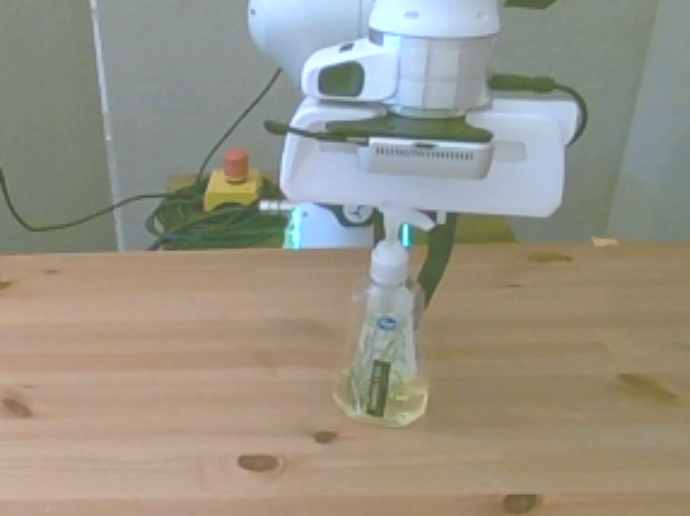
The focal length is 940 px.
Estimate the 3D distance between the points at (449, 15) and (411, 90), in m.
0.051
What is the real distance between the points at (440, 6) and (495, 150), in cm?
11.1
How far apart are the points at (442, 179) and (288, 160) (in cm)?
10.9
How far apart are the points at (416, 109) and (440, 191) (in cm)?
7.1
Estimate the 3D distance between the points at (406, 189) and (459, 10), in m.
0.128
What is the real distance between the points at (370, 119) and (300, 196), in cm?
7.8
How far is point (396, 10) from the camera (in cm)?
60.7
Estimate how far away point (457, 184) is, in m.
0.663
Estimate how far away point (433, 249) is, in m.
0.694
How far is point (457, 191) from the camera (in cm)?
66.5
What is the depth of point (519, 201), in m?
0.659
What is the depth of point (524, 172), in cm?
65.0
